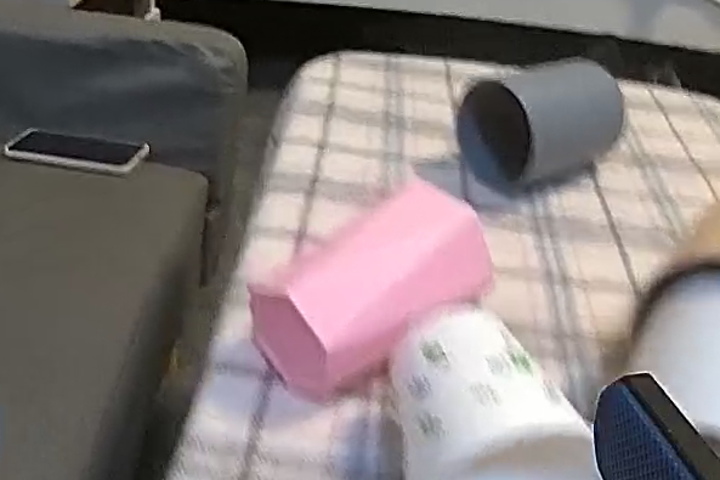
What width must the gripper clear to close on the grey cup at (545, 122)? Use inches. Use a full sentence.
The width of the grey cup at (545, 122) is 2.7 inches.

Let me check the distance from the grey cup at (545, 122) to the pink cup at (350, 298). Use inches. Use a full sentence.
Measured in 3D, the distance from the grey cup at (545, 122) to the pink cup at (350, 298) is 7.9 inches.

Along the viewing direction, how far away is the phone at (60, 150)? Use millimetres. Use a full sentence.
The phone at (60, 150) appears at a camera distance of 859 millimetres.

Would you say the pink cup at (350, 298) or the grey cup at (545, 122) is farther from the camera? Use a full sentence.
Of the pink cup at (350, 298) and the grey cup at (545, 122), the more remote from the camera is the grey cup.

